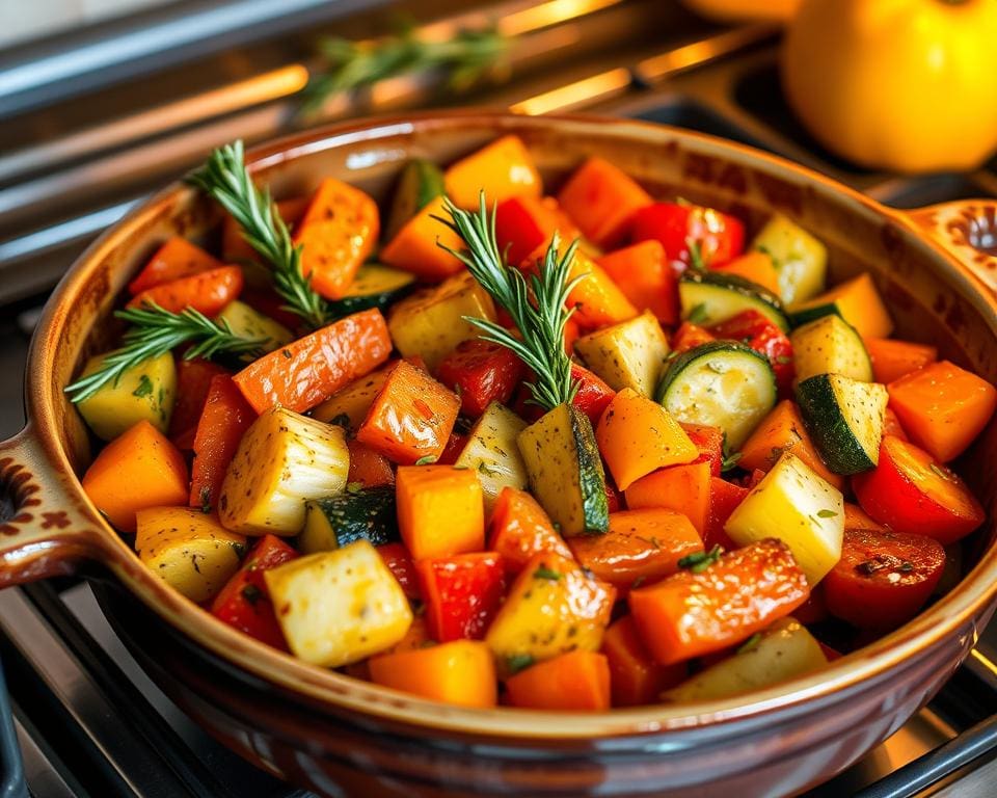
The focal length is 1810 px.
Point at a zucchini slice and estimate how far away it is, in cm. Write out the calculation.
Location: (566, 471)
Edge pixels: (548, 413), (587, 534)
Size in the image = sqrt((587 - 548)**2 + (534 - 413)**2) = 127 px
True size ~ 3.4 cm
Distance from the camera = focal length * true size / size in the image = 1810 * 3.4 / 127 = 48.5 cm
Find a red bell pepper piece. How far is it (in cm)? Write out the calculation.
Location: (217, 440)
Edge pixels: (200, 507), (231, 377)
Size in the image = sqrt((231 - 200)**2 + (507 - 377)**2) = 134 px
True size ~ 3.8 cm
Distance from the camera = focal length * true size / size in the image = 1810 * 3.8 / 134 = 51.3 cm
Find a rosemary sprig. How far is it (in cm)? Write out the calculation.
Location: (519, 303)
Edge pixels: (449, 200), (571, 399)
Size in the image = sqrt((571 - 449)**2 + (399 - 200)**2) = 233 px
True size ~ 6.8 cm
Distance from the camera = focal length * true size / size in the image = 1810 * 6.8 / 233 = 52.8 cm
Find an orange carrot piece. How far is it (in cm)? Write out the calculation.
Location: (719, 602)
Edge pixels: (642, 633), (800, 570)
Size in the image = sqrt((800 - 642)**2 + (633 - 570)**2) = 170 px
True size ~ 4.3 cm
Distance from the camera = focal length * true size / size in the image = 1810 * 4.3 / 170 = 45.8 cm
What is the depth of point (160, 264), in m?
0.566
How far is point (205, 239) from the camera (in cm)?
58.8
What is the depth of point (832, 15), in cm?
69.3
